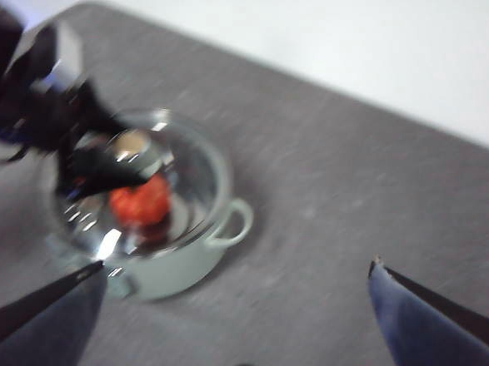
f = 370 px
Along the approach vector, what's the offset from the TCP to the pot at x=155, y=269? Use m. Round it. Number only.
0.26
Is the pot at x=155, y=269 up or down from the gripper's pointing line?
down
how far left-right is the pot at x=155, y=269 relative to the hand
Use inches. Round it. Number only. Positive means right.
-4
